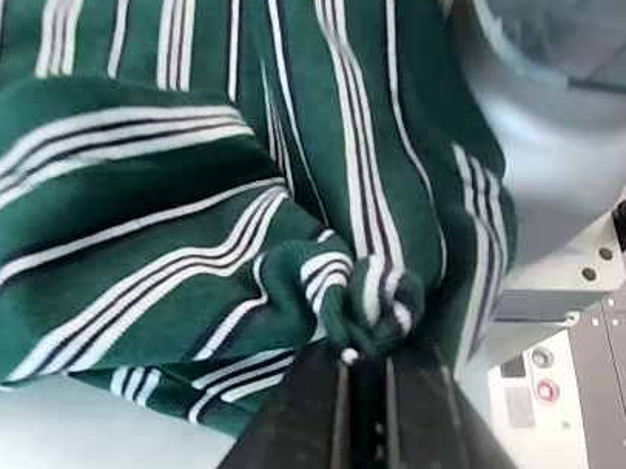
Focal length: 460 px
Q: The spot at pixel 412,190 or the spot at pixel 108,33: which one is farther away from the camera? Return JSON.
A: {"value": "spot at pixel 108,33"}
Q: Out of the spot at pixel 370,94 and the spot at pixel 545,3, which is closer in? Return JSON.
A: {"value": "spot at pixel 545,3"}
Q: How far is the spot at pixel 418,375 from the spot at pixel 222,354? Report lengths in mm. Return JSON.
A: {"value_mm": 46}
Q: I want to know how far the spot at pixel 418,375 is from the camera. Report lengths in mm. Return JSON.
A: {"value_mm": 72}
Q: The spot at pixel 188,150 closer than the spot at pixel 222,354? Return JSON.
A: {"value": false}
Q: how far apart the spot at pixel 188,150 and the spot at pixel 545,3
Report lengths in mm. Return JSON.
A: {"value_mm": 89}
